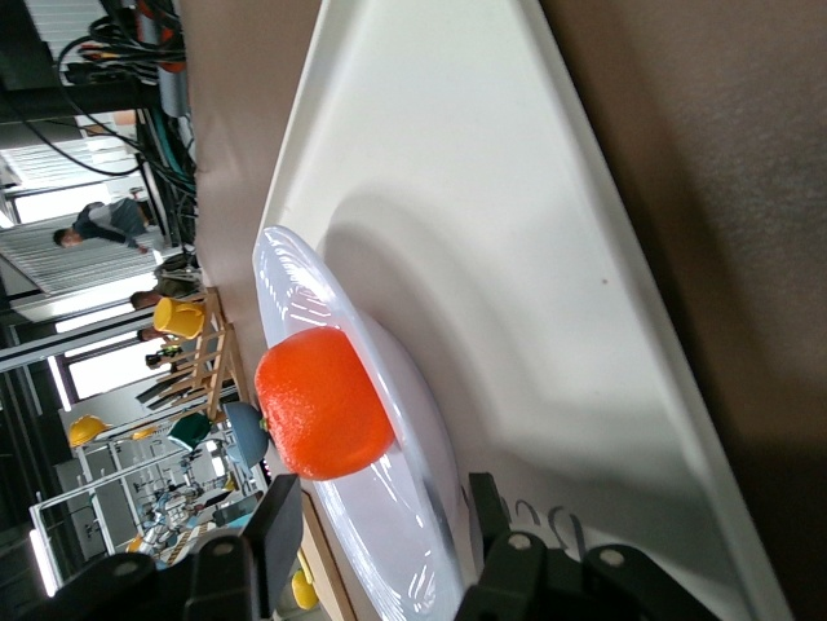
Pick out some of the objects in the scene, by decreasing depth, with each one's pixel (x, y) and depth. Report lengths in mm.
- yellow bucket: [185, 320], 958 mm
- white plate: [392, 518], 273 mm
- orange fruit: [322, 409], 214 mm
- white tray: [443, 161], 153 mm

